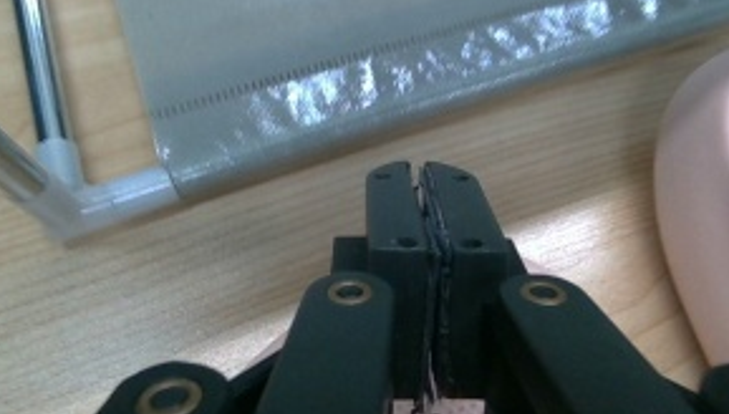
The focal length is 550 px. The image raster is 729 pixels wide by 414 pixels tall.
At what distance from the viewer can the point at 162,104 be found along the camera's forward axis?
168 mm

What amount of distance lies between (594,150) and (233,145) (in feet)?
0.36

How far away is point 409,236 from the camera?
0.274 feet

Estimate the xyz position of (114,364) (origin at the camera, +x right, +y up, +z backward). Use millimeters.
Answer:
(-64, -41, -141)

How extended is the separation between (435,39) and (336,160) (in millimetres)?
54

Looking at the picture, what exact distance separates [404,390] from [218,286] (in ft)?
0.27

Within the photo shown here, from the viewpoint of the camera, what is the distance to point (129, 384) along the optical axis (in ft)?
0.20

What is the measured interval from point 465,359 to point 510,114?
0.11m

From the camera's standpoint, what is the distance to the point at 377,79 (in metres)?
0.17

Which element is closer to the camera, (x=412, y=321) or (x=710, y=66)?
(x=412, y=321)

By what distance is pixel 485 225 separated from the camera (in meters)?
0.09

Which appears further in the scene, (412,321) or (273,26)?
(273,26)

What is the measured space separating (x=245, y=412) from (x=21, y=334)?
108 millimetres

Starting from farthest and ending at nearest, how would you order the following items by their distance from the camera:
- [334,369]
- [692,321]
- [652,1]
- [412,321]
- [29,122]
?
[652,1] → [29,122] → [692,321] → [412,321] → [334,369]

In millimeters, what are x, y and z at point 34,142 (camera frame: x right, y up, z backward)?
(-96, 19, -162)

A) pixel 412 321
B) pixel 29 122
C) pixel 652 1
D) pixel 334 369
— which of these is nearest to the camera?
pixel 334 369

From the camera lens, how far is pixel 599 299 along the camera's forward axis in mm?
152

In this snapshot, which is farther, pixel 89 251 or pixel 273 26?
pixel 273 26

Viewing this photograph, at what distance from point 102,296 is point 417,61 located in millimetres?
116

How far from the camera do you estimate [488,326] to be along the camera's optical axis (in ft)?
0.26

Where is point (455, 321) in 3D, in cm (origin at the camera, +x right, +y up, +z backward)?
(1.4, -1.7, -8.1)

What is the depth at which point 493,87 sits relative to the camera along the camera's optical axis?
0.569 feet

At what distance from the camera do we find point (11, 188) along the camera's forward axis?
0.413ft
